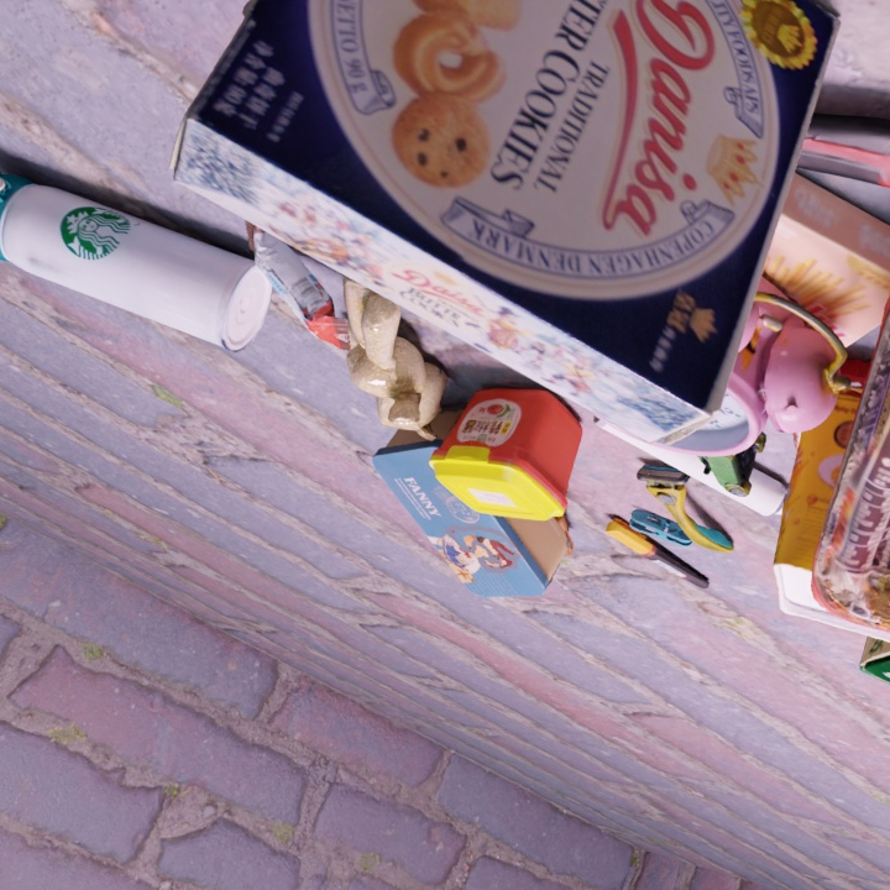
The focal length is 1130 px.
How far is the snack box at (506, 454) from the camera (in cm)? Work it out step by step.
Edge pixels: (432, 455), (577, 454)
Physical size ≈ 10.5 cm
Size in pixels = √((577 - 432)² + (455 - 454)²) = 145 px
Depth = focal length · physical size / size in pixels = 1130 · 10.5 / 145 = 81.8 cm
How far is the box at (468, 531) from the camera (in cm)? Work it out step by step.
Edge pixels: (395, 432), (549, 585)
Physical size ≈ 17.5 cm
Size in pixels = √((549 - 395)² + (585 - 432)²) = 217 px
Depth = focal length · physical size / size in pixels = 1130 · 17.5 / 217 = 91.1 cm
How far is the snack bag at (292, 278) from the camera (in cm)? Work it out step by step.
Edge pixels: (250, 222), (344, 349)
Physical size ≈ 10.5 cm
Size in pixels = √((344 - 250)² + (349 - 222)²) = 158 px
Depth = focal length · physical size / size in pixels = 1130 · 10.5 / 158 = 75.1 cm
